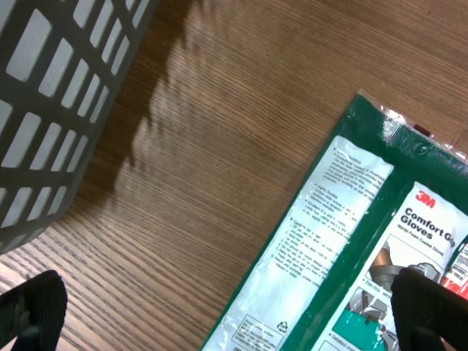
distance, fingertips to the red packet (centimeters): 24.7
